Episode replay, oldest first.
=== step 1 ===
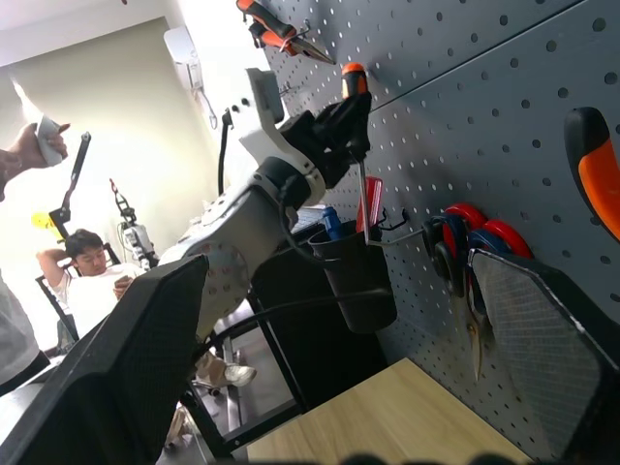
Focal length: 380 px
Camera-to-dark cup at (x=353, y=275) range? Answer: 40.6 cm.
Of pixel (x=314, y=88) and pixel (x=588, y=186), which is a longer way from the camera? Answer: Pixel (x=314, y=88).
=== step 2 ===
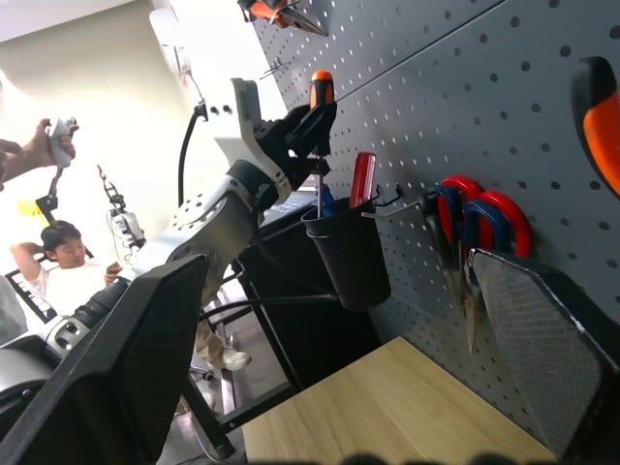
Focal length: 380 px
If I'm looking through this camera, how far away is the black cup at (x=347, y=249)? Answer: 39.8 cm.
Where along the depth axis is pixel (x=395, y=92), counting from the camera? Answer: 32.8 cm.
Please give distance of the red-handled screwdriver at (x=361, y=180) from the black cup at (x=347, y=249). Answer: 7.3 cm.
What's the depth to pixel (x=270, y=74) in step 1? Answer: 29.2 cm.
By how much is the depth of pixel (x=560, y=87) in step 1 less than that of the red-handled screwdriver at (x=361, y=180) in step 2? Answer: 20.8 cm.
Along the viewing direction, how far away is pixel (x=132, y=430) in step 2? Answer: 6.4 cm.
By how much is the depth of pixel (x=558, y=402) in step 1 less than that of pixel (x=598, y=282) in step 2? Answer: 15.2 cm.
